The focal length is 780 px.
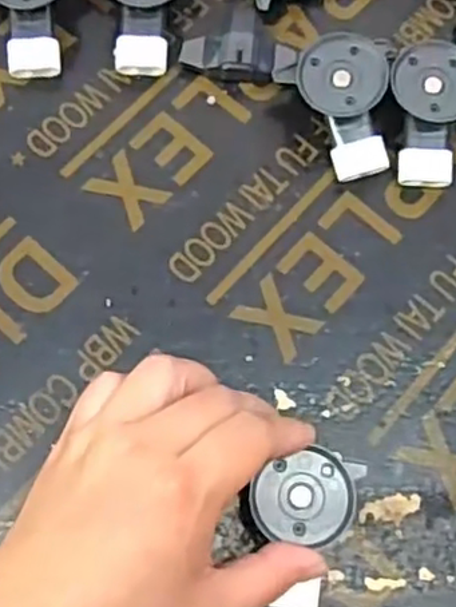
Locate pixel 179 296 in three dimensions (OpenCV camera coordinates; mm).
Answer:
(-23, -3, 377)

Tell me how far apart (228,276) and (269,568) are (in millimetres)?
143

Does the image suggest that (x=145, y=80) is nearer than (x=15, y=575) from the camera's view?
No

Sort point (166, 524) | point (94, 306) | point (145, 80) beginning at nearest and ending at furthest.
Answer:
point (166, 524) → point (94, 306) → point (145, 80)

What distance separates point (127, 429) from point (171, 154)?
0.543 ft

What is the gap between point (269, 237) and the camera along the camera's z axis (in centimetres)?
38.9

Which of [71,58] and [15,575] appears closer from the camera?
[15,575]

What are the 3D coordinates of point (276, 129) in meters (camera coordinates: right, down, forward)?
(0.025, -0.090, 0.408)

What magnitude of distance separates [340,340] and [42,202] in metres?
0.161

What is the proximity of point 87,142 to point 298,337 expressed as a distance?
5.79 inches

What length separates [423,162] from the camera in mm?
395

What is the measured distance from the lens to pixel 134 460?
27.9 centimetres

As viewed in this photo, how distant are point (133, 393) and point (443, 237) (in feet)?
0.602

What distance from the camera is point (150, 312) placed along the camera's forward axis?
373 mm

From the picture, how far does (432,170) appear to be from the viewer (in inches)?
15.55

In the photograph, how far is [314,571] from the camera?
0.309m

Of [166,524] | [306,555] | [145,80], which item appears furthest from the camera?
[145,80]

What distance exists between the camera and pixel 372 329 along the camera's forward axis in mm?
376

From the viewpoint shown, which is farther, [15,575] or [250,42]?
[250,42]

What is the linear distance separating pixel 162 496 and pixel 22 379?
12.1 centimetres

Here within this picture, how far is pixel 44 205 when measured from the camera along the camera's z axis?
38.7 cm

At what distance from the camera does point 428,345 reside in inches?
14.74

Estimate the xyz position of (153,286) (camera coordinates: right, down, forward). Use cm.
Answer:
(-3.6, -0.8, 37.7)
